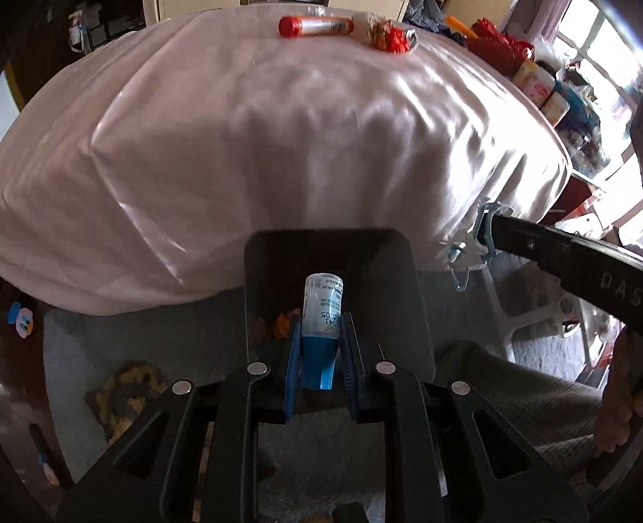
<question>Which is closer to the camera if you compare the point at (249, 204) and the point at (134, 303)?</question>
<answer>point at (249, 204)</answer>
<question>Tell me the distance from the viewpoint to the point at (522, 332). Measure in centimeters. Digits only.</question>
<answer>51.4</answer>
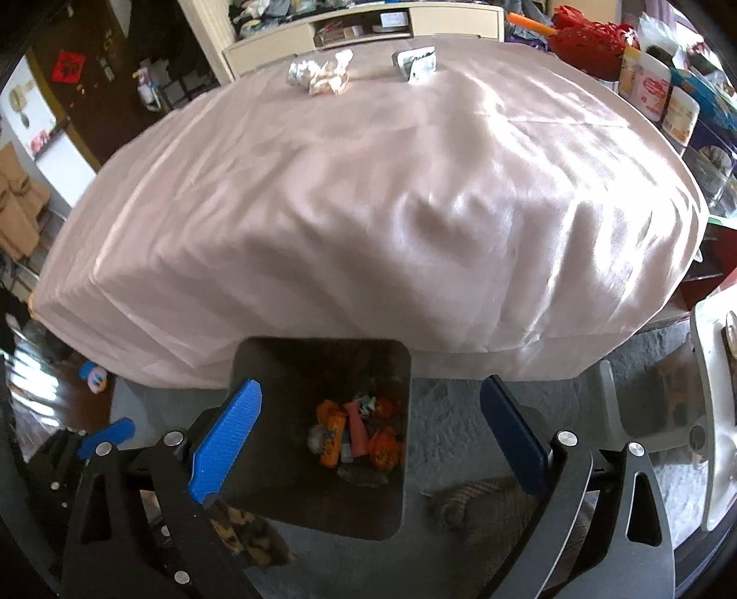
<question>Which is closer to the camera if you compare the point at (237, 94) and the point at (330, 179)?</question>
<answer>point at (330, 179)</answer>
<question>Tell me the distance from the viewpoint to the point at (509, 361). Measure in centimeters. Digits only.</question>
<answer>27.8</answer>
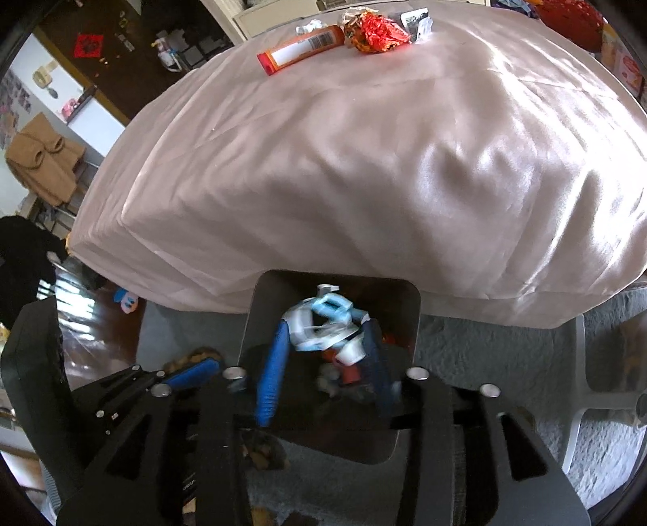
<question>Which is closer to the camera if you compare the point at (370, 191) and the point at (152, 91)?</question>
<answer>point at (370, 191)</answer>
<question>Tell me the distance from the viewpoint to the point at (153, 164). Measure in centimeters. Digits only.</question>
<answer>21.8</answer>
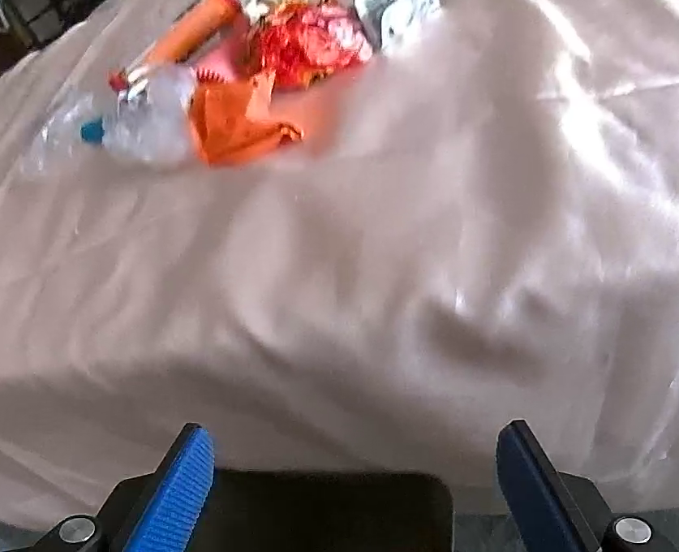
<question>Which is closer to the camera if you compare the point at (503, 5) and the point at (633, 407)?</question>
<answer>point at (633, 407)</answer>
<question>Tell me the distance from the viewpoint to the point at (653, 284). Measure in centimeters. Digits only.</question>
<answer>14.0</answer>
